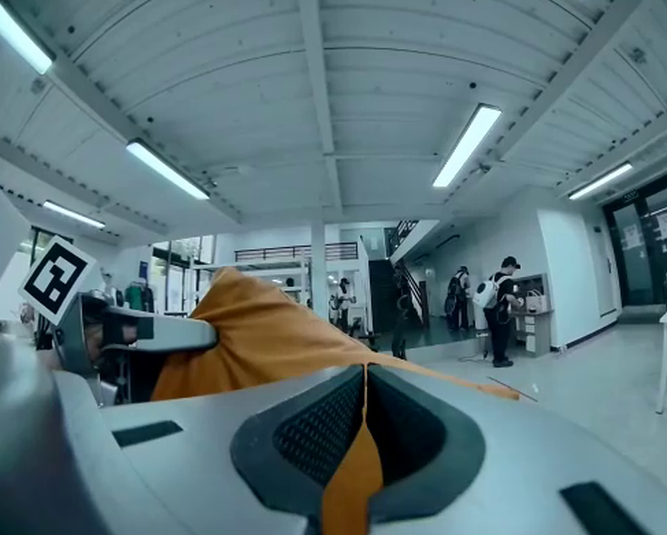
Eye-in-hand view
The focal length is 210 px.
What's the 3D distance pixel (x=454, y=362) to pixel (x=369, y=240) in meters? Number only. -> 3.69
How much distance separates the camera from pixel (x=369, y=240) in meters? Number only. -> 5.57
From this vantage point, how far off is pixel (x=507, y=191) in meters? Number only. -> 2.75
